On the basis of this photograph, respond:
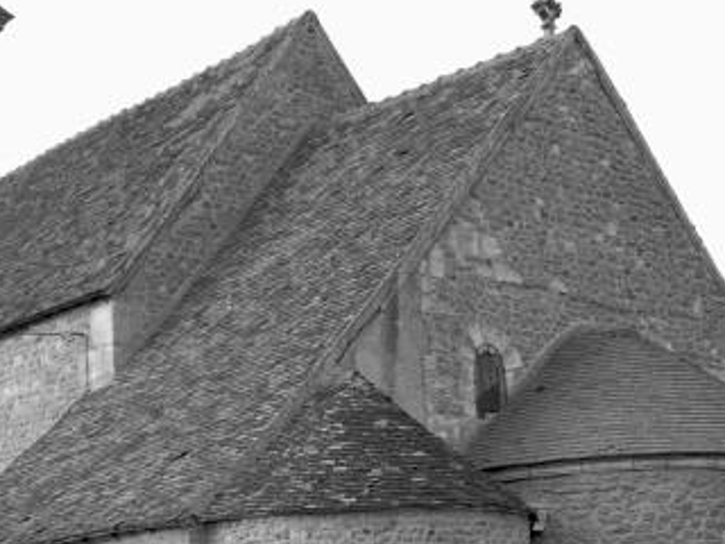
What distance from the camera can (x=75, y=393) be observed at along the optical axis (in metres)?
27.3

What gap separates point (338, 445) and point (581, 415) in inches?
137

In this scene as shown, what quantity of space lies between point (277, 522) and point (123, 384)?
5768mm

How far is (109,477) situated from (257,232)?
5.49 m

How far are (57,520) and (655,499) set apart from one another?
730 centimetres

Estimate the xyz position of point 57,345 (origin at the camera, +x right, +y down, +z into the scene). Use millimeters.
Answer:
(-4453, 1075, 27790)

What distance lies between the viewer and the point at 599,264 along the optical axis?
26259mm

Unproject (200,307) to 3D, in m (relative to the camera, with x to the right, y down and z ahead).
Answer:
(-2.26, 0.49, 26.63)

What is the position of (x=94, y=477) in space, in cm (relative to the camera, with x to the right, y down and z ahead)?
(-338, 258, 2389)

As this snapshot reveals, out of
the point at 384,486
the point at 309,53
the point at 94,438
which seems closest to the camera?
the point at 384,486

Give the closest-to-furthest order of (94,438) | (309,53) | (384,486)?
(384,486)
(94,438)
(309,53)

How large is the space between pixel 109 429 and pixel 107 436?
19 centimetres

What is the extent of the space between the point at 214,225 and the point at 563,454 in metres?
7.45

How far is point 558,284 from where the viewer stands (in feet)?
84.0

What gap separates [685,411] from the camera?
23.1 m

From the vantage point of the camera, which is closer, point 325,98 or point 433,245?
point 433,245

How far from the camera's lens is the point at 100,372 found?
26.7 m

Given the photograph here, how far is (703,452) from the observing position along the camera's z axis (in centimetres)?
2258

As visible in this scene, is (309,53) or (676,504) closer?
(676,504)

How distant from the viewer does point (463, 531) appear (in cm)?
2129

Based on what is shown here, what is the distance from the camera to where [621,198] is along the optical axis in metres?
26.8

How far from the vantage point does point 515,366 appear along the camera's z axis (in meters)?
24.7
